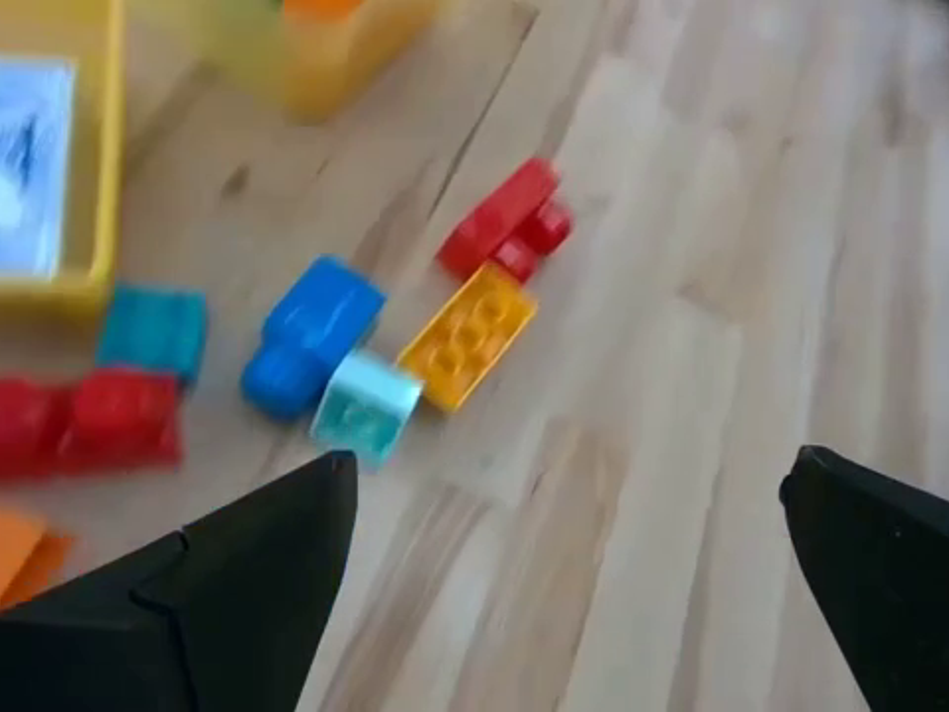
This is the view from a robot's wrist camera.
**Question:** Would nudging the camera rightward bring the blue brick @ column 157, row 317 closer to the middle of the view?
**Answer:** no

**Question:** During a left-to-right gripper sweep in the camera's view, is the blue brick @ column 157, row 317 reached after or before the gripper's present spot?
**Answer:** before

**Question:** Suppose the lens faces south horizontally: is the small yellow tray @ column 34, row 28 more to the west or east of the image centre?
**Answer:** east

